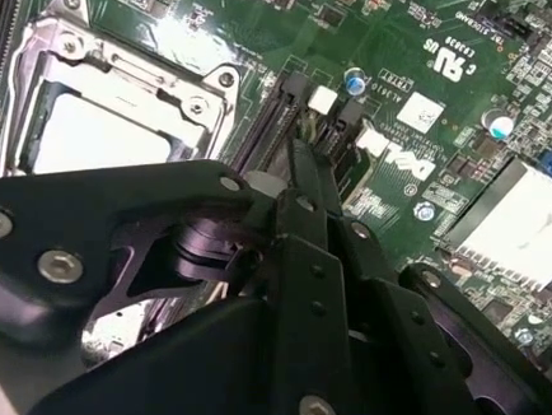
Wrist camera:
**How far off is the surface at (356, 57) from whoever took this picture (centimeters)?**
17.0

**how far is it the surface at (169, 19) to the surface at (497, 397)
In centimeters, please.**
14.2

**From where the camera is, is the surface at (102, 337) the more distant one compared to the surface at (346, 169)? Answer yes or no.**
Yes

